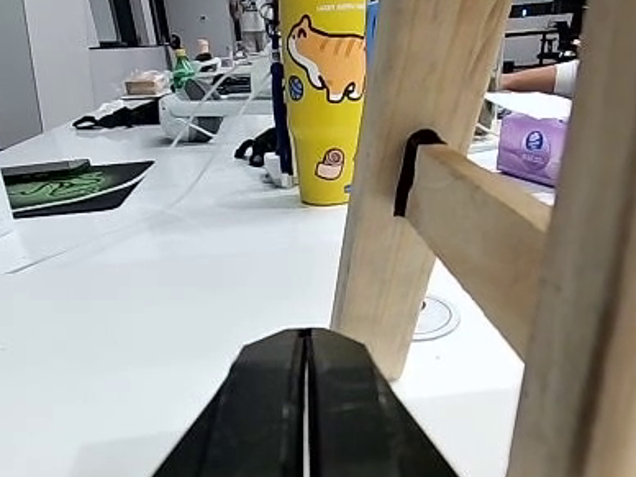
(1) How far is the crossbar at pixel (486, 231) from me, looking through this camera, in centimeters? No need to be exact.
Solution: ~11 cm
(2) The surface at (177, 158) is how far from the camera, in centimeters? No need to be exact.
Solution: ~85 cm
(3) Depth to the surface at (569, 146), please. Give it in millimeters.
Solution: ~64 mm
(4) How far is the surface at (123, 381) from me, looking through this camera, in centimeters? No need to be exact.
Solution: ~25 cm
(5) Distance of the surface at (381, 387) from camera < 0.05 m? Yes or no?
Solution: no
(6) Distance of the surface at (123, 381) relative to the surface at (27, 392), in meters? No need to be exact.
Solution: ~0.05 m
